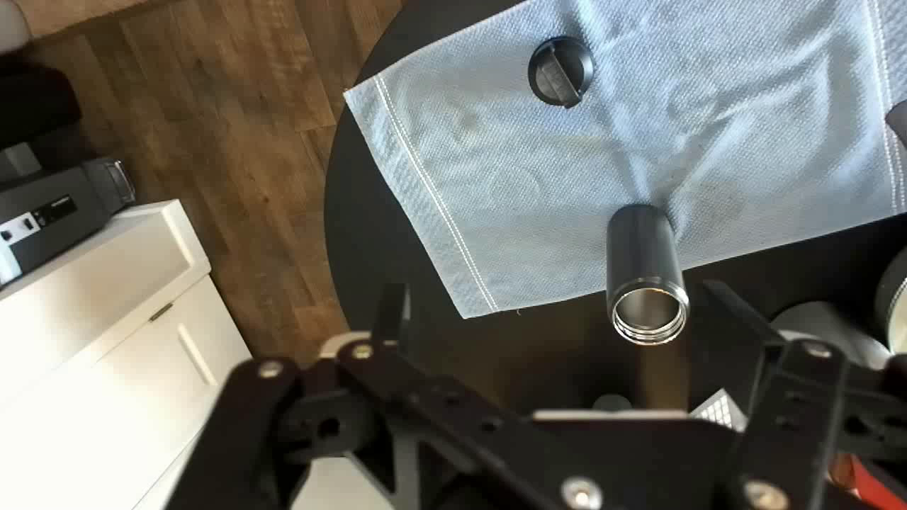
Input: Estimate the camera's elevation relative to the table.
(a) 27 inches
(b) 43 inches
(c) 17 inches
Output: (a) 27 inches
